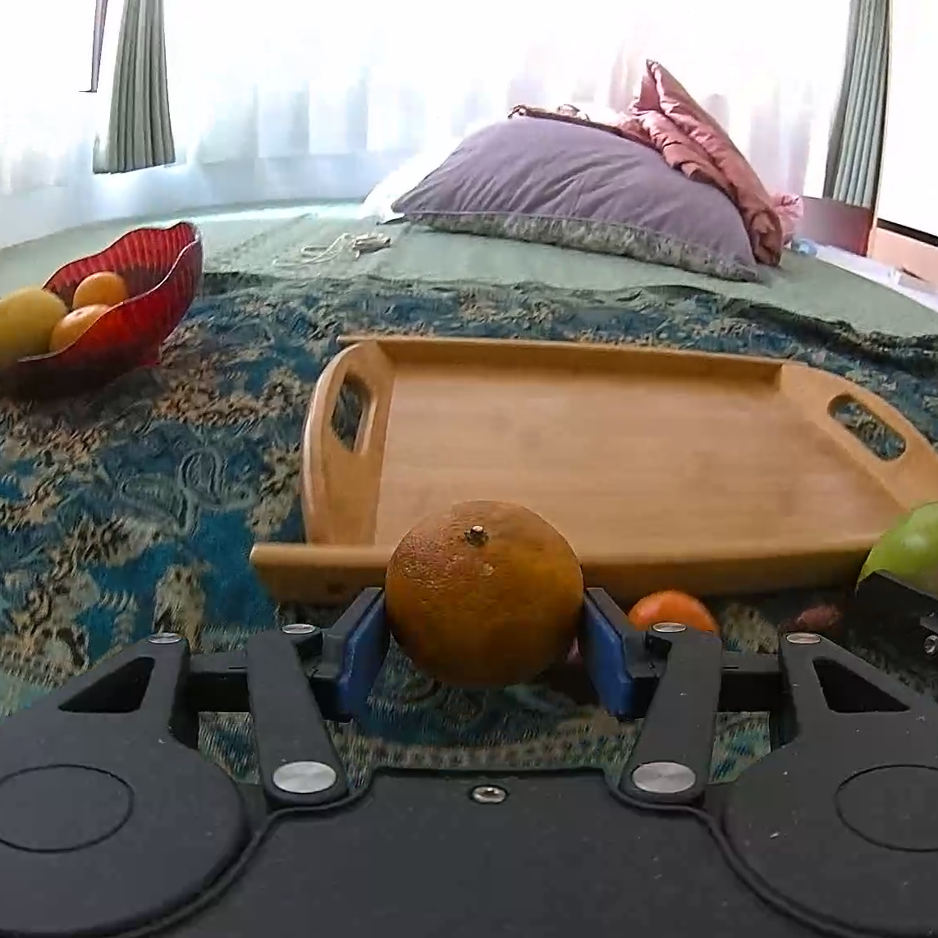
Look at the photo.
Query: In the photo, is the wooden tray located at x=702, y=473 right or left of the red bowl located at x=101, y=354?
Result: right
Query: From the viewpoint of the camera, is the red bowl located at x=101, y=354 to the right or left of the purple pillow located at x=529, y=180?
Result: left
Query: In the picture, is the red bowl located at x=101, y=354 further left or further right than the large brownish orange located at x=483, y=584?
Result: left
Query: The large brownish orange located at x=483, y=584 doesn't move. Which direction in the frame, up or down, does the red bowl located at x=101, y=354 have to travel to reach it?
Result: down
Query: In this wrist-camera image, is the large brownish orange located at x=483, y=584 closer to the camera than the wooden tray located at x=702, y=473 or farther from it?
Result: closer
